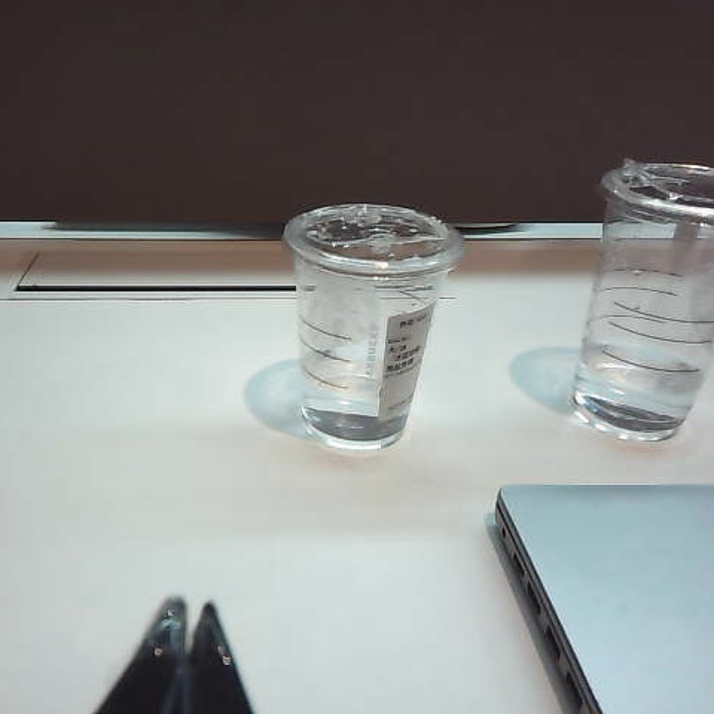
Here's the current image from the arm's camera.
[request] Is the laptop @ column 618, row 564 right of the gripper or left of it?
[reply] Right
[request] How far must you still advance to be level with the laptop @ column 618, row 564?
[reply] 15.4 centimeters
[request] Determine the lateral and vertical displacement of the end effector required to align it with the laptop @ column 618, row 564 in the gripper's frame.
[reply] 16.6 centimeters to the right, then 14.4 centimeters down
